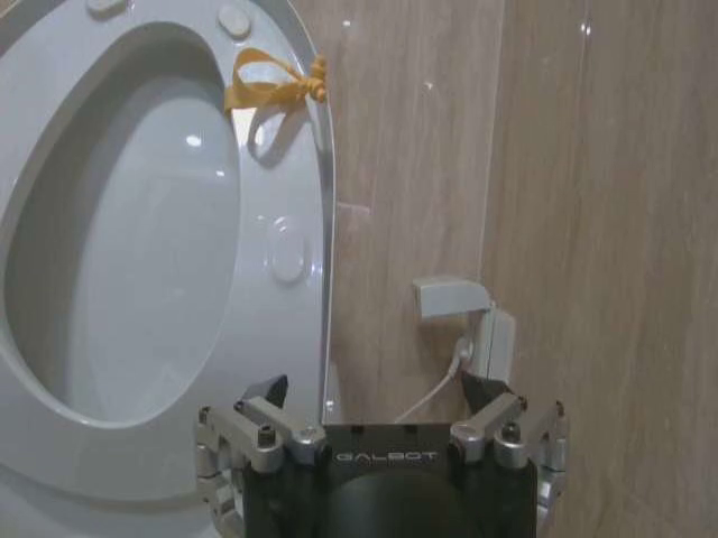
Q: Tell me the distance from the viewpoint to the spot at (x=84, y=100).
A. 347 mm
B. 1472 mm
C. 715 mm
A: A
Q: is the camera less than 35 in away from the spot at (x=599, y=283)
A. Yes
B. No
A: A
